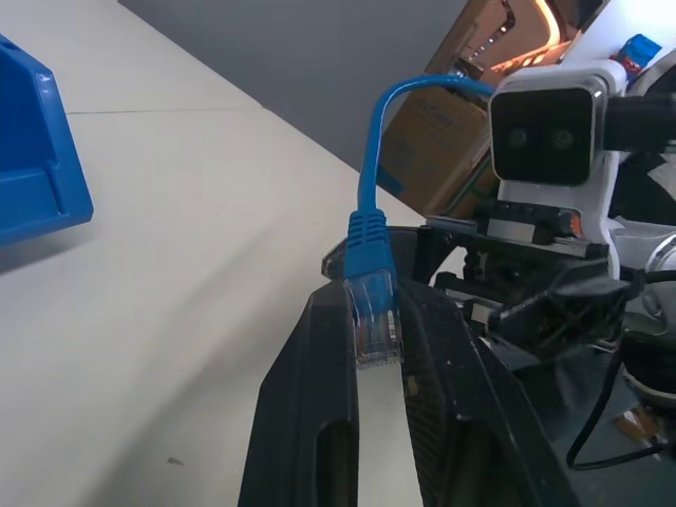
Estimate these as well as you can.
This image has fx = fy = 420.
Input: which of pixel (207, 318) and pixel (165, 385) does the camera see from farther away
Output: Pixel (207, 318).
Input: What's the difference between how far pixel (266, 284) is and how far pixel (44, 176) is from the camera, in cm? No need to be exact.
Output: About 10 centimetres.
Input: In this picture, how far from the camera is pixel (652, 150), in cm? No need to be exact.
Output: About 15 centimetres.
